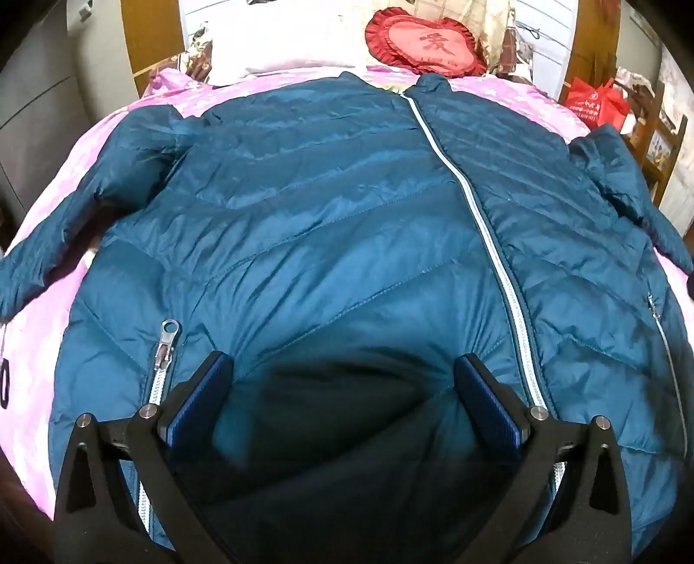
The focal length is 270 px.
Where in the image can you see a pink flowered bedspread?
(47, 382)

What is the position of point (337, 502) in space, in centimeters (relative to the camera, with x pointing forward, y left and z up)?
(7.0, 0.2, -7.5)

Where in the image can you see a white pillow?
(282, 39)

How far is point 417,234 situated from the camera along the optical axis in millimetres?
144

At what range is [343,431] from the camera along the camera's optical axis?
0.091 m

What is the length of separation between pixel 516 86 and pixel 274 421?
1.151m

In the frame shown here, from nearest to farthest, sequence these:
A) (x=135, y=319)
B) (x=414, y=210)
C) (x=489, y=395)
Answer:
(x=489, y=395) < (x=135, y=319) < (x=414, y=210)

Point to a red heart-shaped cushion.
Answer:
[427,44]

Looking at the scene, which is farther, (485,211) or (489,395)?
(485,211)

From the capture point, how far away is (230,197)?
0.533 ft

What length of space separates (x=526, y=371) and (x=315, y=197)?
15.2 cm

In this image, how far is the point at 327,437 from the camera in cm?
9.0

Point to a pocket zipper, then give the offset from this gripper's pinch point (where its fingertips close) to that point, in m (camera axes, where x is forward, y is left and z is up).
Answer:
[167,342], offset (-0.021, 0.087, 0.006)

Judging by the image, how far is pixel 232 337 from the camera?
0.114 meters

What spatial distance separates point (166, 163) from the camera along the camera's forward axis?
0.169m

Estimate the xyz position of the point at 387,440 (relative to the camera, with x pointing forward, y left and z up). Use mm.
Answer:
(89, -17, -60)

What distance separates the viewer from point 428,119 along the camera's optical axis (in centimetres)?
25.4

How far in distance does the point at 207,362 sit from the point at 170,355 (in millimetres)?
33

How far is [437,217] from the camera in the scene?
0.153 m

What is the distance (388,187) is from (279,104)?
0.199m

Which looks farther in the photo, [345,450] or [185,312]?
[185,312]
